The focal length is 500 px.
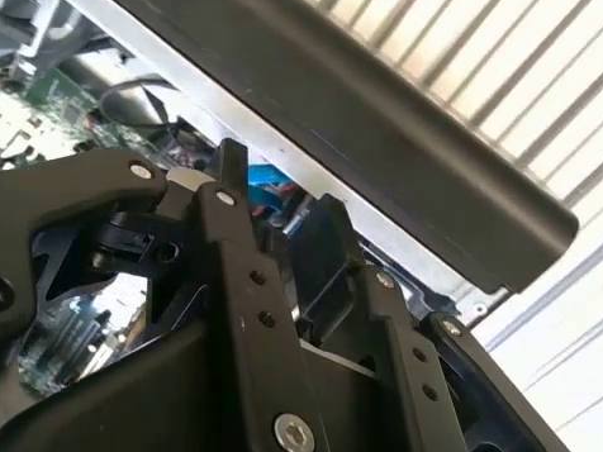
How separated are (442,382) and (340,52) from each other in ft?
0.371

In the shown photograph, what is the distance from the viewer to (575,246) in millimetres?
349

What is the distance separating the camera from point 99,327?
410mm

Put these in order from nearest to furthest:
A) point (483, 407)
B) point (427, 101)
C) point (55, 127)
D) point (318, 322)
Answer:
1. point (483, 407)
2. point (318, 322)
3. point (427, 101)
4. point (55, 127)

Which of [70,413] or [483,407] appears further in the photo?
[483,407]

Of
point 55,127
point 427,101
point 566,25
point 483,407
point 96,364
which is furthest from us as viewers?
point 96,364

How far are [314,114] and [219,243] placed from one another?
3.46 inches

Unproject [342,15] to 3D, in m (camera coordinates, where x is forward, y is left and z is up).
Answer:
(0.321, -0.026, 0.136)

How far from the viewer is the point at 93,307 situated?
0.408m

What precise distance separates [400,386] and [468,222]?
0.100m

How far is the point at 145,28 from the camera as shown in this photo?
169 millimetres

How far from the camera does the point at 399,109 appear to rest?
0.549 feet

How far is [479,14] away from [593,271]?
188 millimetres

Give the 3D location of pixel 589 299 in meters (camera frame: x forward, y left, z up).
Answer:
(0.360, -0.197, -0.050)

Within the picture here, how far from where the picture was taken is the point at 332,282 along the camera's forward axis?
0.416 feet

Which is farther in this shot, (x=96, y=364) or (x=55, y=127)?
(x=96, y=364)

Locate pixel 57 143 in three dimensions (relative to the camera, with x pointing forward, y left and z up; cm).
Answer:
(36.1, 18.4, 6.2)

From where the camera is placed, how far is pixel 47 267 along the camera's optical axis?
85mm

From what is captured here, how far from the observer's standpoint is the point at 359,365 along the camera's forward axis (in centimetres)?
9.6

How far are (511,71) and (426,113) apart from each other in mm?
182

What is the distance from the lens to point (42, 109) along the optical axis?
354 millimetres

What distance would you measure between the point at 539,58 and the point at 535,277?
19.3 centimetres

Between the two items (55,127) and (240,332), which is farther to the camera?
(55,127)
